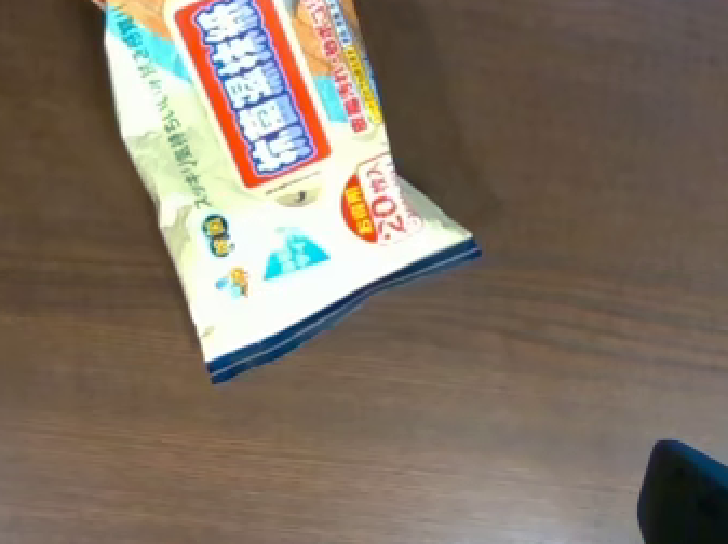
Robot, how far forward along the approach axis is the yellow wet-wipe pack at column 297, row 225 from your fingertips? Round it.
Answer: It's 9 in.
